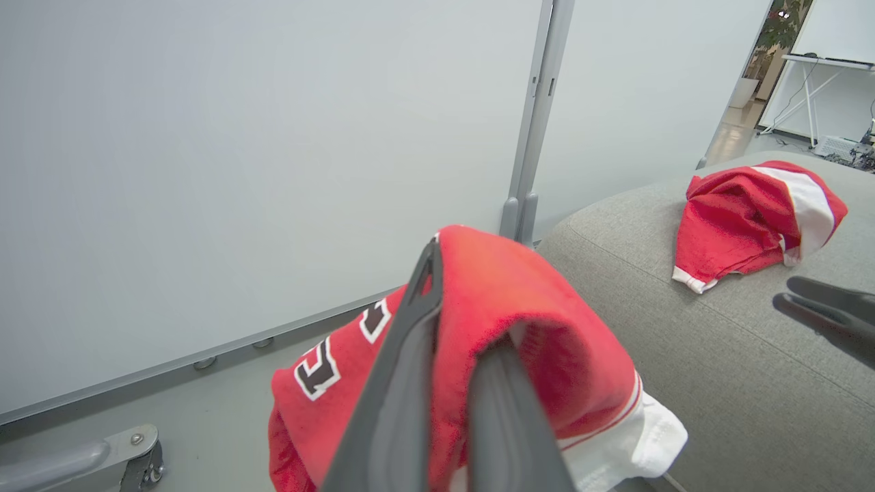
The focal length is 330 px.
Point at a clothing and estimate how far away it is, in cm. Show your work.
Pixel: (763, 210)
Opposite edges: (736, 168), (766, 265)
Span in pixels = √((766 - 736)² + (265 - 168)²) = 102 px
True span ≈ 11.6 cm
Depth = focal length × true span / span in pixels = 330 × 11.6 / 102 = 37.5 cm
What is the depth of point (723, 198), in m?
0.387
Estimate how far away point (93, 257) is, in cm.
39.9
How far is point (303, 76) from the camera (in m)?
0.438
